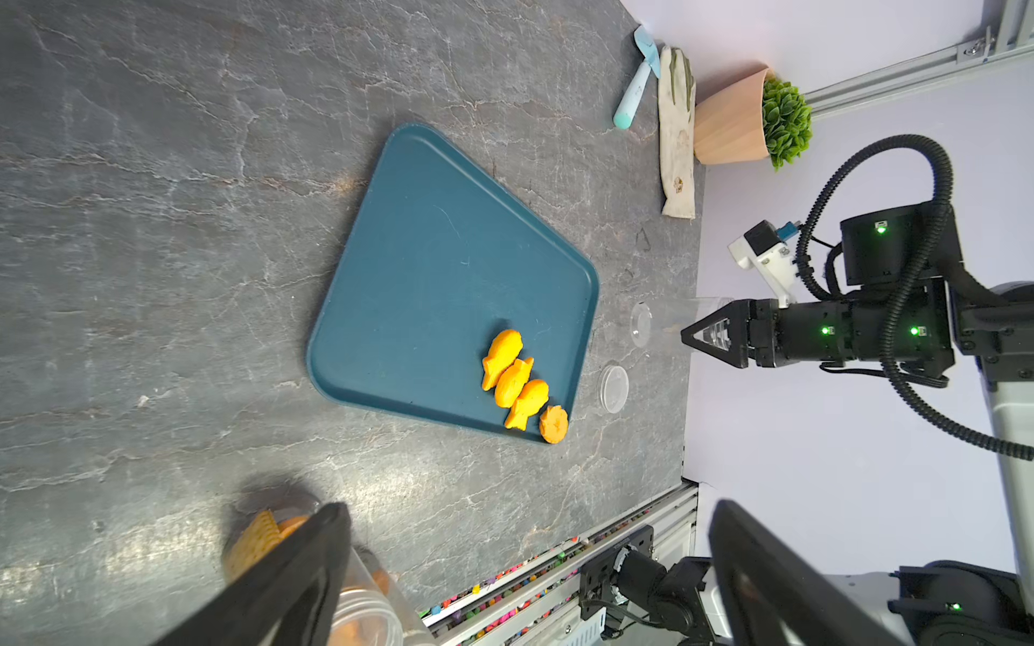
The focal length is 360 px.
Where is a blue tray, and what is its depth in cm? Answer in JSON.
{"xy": [454, 267], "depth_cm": 33.3}
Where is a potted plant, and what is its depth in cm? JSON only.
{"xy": [755, 119], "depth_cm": 58.0}
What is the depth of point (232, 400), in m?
0.23
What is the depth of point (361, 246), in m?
0.28
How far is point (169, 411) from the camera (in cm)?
20.9
